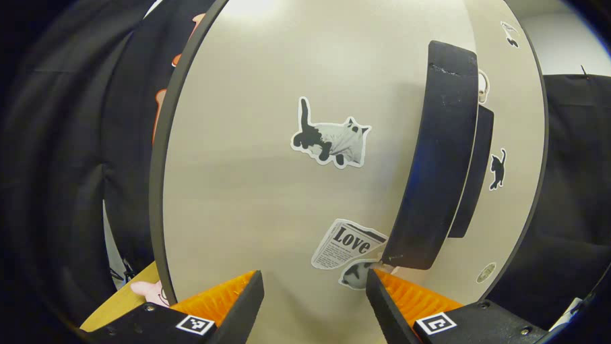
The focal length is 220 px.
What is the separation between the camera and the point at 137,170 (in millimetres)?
612

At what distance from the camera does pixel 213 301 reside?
9.1 centimetres

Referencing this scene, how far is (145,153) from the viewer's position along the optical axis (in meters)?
0.608

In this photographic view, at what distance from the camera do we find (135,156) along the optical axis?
0.599 metres

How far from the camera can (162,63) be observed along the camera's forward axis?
54.7 cm

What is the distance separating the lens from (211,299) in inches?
3.68

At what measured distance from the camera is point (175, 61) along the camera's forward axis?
54.7 centimetres

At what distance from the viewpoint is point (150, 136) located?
597 millimetres

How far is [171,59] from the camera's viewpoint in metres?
0.548

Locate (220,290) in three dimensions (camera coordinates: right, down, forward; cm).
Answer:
(-5.3, 8.0, 10.6)

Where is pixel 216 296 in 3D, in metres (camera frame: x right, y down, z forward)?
(-0.053, 0.080, 0.098)
